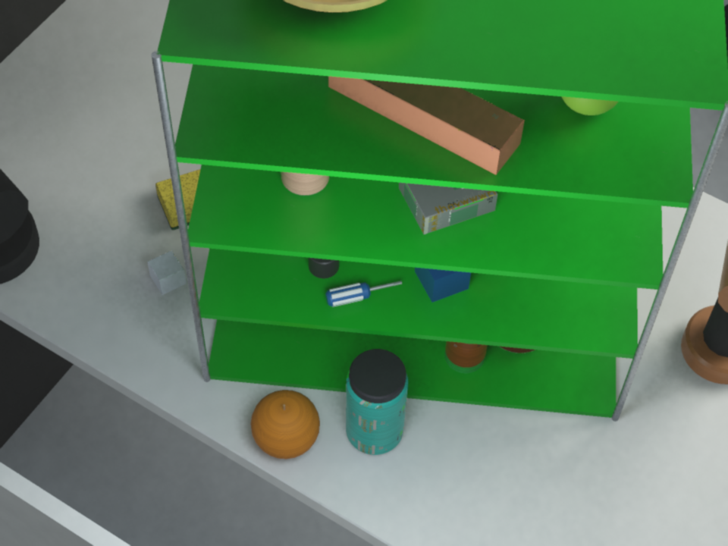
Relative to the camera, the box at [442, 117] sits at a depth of 136 cm.
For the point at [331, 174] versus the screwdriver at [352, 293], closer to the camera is the point at [331, 174].
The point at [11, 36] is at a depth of 203 cm.
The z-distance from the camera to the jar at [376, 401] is 159 cm.
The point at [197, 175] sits 189 cm from the camera.
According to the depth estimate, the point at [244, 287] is 165 cm from the camera.
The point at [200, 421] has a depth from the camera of 172 cm.
